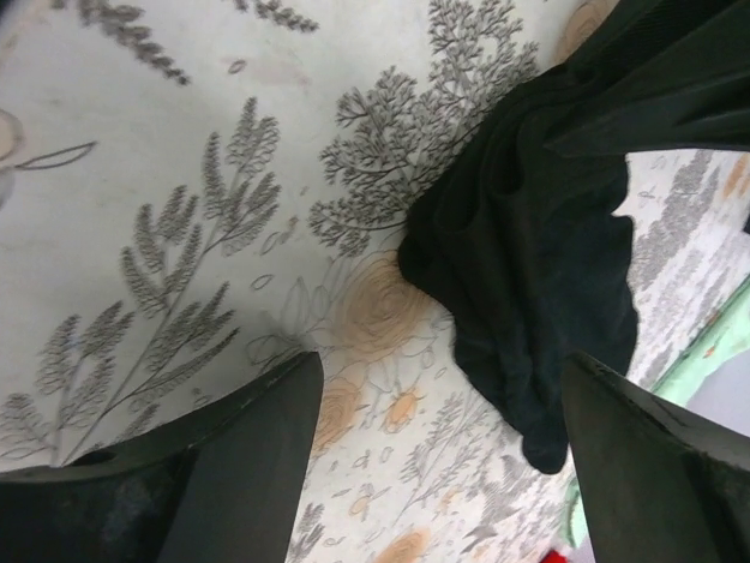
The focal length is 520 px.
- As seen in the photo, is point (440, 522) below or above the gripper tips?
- In the photo, point (440, 522) is below the gripper tips.
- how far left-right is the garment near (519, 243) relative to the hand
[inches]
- About 1.0 in to the right.
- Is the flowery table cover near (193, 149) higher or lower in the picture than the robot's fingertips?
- The flowery table cover near (193, 149) is higher in the picture.
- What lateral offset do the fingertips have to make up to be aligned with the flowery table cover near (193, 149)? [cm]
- 4.7 cm to the left, roughly.
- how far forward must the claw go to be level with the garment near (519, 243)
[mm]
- Something like 29 mm.
